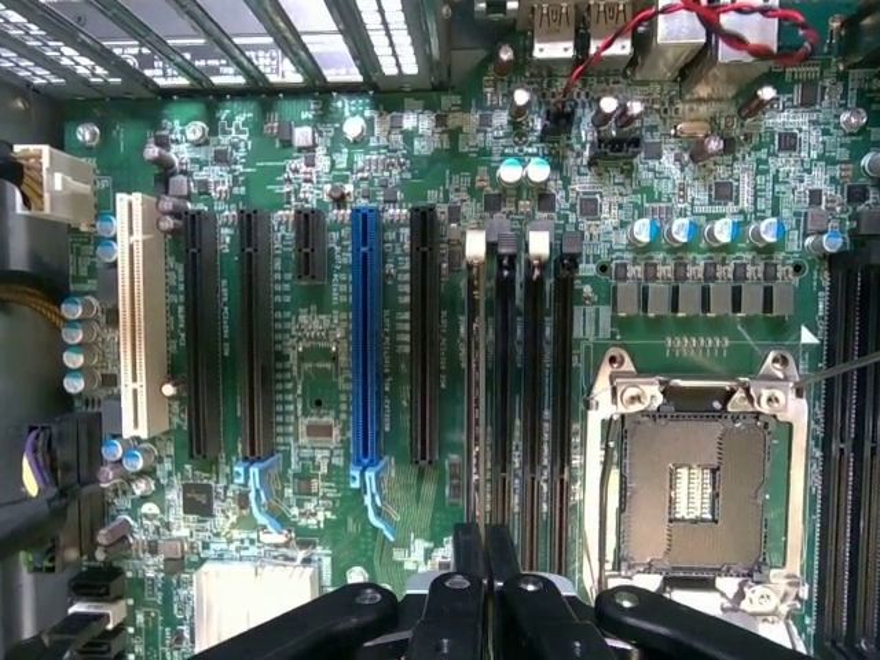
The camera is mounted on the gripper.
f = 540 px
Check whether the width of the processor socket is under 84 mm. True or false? true
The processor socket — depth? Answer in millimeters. ~192 mm
